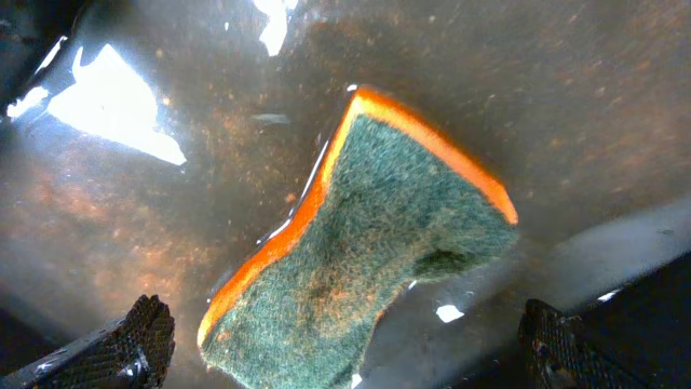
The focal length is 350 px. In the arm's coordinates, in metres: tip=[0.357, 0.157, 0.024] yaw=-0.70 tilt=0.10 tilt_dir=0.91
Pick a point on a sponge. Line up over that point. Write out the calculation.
Sponge: at (406, 217)
Spot straight below the gripper: (343, 269)
Error right in the picture ≈ 0.019 m
Error up in the picture ≈ 0.019 m
Picture right, in the arm's axes = (cos(yaw), sin(yaw)) = (cos(-0.70), sin(-0.70)) = (0.765, -0.644)
Picture up, in the arm's axes = (-sin(yaw), cos(yaw)) = (0.644, 0.765)
Move = error right × picture right + error up × picture up = 0.019 × (0.765, -0.644) + 0.019 × (0.644, 0.765) = (0.027, 0.002) m
Target = tip + move = (0.357, 0.157) + (0.027, 0.002) = (0.384, 0.159) m
Length of the move = √(0.027² + 0.002²) = 0.027 m
Already lined up (within 0.02 m)? 0.027 ≥ 0.02, so no
